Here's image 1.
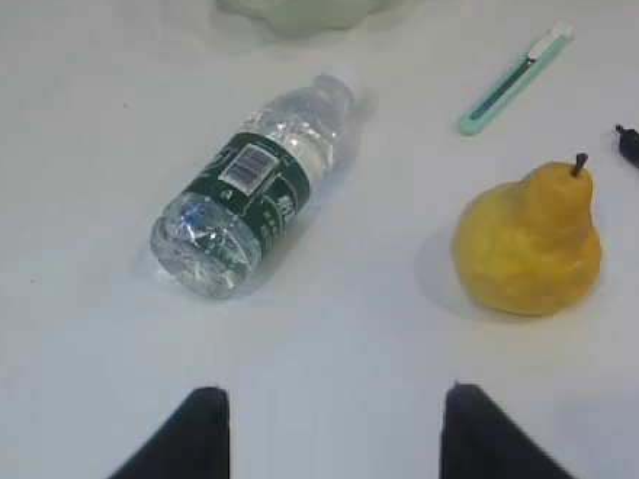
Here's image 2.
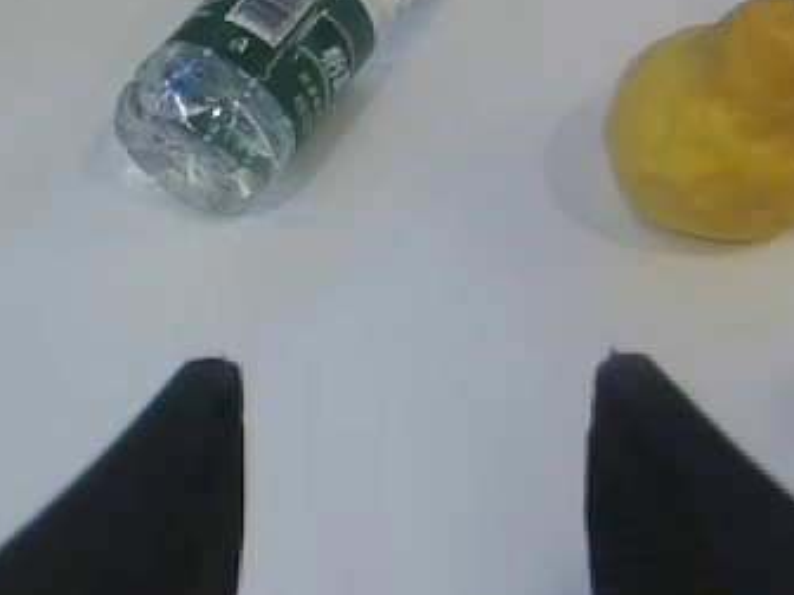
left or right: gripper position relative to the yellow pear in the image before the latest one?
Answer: left
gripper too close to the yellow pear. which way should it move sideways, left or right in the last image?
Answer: left
